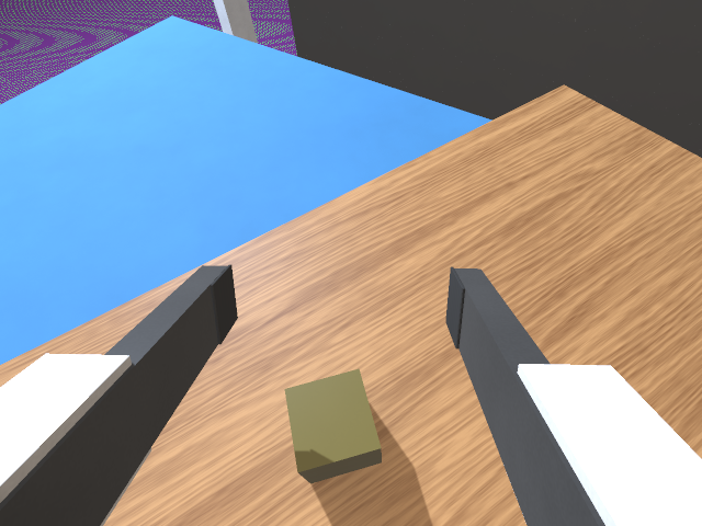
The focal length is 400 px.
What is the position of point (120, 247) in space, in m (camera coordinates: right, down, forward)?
(-0.169, -0.012, 0.290)

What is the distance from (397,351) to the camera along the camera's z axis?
0.228 m

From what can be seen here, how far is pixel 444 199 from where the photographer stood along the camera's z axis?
0.294 meters

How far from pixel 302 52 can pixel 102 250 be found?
1.948ft

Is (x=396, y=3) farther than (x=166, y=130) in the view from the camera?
Yes

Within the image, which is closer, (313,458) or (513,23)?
(313,458)

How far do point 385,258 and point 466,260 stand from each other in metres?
0.053

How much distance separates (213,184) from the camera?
0.323 metres

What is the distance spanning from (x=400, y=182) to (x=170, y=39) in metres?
0.371

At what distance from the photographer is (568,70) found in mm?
490

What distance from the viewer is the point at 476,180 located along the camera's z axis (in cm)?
30.4

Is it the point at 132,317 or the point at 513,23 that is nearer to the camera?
the point at 132,317

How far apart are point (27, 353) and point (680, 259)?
1.347 ft

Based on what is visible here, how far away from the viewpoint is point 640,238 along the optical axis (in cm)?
26.2

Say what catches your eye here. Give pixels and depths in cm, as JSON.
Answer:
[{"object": "cube", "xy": [332, 426], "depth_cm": 17.2}]

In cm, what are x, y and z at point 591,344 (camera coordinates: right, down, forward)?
(13.5, 4.6, 22.3)

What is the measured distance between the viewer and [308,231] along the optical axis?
28.5cm

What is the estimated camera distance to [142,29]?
7.338 ft
